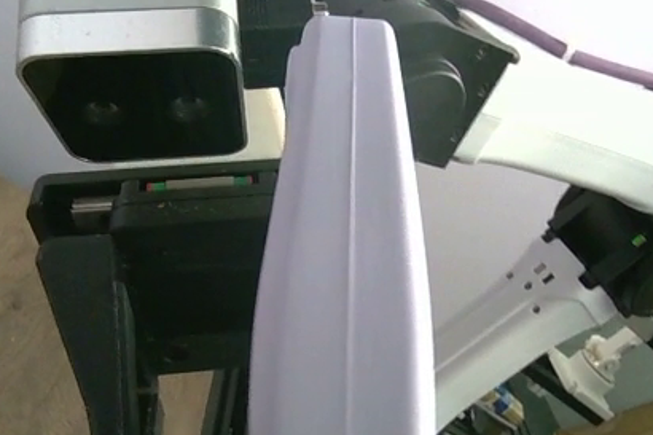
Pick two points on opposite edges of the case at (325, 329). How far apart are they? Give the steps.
Actual span ≈ 1.7 cm
Edge pixels: (254, 329), (430, 329)
Span in pixels = 430 − 254 = 176 px
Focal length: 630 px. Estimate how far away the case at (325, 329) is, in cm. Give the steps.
Distance from the camera = focal length × actual span / span in pixels = 630 × 1.7 / 176 = 6.1 cm
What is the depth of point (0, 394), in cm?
46.2
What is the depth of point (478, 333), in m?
0.444
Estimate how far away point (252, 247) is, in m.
0.172
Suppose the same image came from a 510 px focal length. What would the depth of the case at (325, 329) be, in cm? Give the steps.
Distance from the camera = focal length × actual span / span in pixels = 510 × 1.7 / 176 = 4.9 cm
